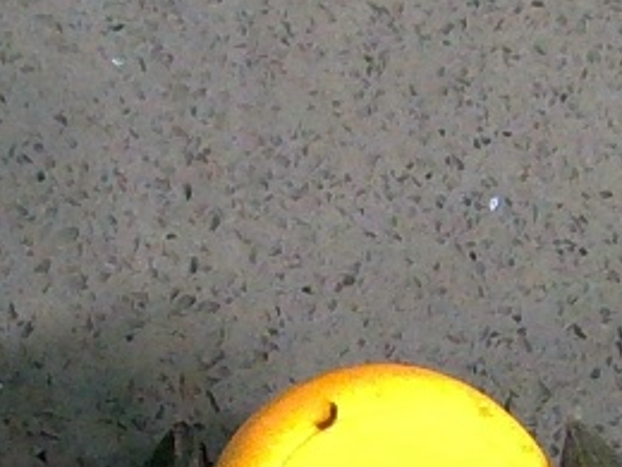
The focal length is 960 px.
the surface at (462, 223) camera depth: 0.185 m.
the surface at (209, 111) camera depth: 0.194 m.
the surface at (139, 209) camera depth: 0.181 m.
